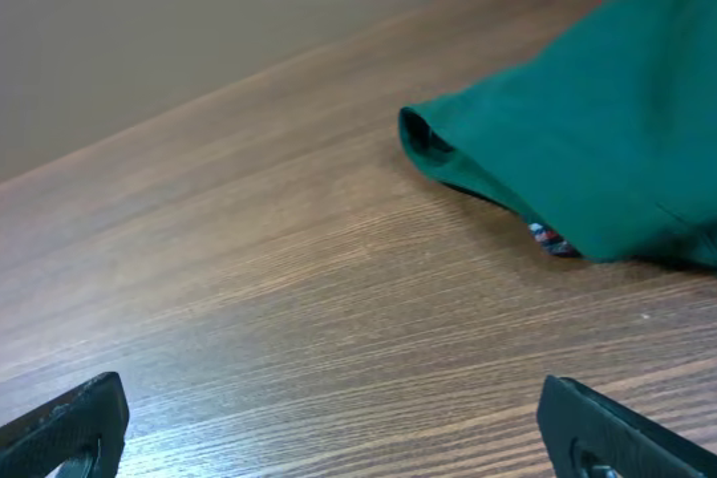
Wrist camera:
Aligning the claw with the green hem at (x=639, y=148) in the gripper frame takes 151 millimetres to the right and 22 millimetres up.
